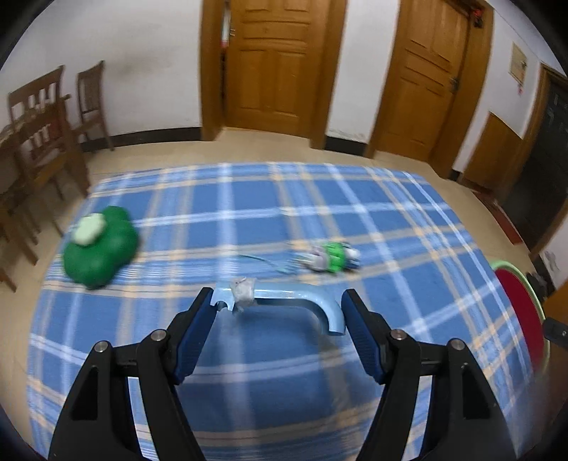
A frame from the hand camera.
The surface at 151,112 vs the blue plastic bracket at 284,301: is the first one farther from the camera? yes
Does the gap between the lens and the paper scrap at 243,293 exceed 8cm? yes
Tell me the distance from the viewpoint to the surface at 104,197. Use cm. 22.5cm
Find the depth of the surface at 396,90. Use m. 1.359m
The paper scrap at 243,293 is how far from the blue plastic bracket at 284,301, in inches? 0.8in
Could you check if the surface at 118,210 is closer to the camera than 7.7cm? no
